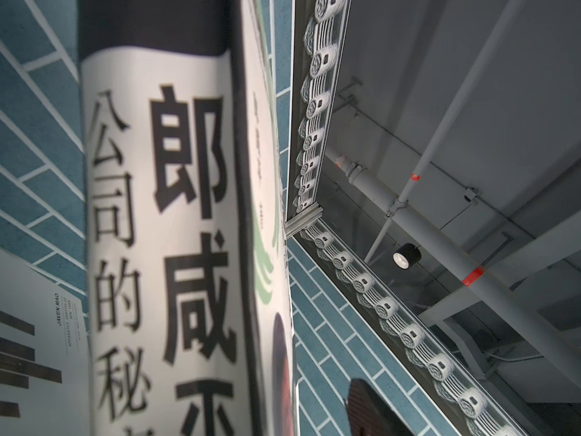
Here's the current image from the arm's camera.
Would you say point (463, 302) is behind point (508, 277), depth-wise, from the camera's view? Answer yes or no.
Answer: Yes
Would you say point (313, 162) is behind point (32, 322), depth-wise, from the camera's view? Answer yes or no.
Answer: Yes
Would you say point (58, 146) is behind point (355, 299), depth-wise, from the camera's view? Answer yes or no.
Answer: No
